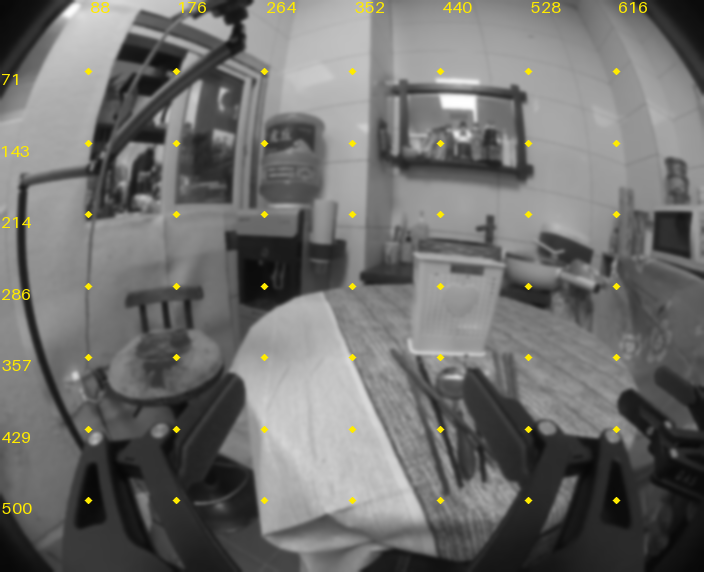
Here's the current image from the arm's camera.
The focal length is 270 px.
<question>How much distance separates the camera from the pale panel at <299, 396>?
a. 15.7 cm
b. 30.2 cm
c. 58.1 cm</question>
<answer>b. 30.2 cm</answer>
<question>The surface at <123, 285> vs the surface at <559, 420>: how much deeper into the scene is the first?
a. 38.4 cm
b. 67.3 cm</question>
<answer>a. 38.4 cm</answer>
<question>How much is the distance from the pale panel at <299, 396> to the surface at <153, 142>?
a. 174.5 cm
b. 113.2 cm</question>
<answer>b. 113.2 cm</answer>
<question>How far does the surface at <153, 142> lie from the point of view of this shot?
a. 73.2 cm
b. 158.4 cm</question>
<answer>a. 73.2 cm</answer>
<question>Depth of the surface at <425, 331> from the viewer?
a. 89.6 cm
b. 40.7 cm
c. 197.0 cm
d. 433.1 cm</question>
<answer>b. 40.7 cm</answer>
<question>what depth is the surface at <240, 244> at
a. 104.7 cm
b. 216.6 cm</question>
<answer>a. 104.7 cm</answer>
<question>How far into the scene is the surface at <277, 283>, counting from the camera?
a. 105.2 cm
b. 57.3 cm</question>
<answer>a. 105.2 cm</answer>
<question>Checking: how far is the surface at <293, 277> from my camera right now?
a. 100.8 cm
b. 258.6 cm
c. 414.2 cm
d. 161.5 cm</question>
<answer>a. 100.8 cm</answer>
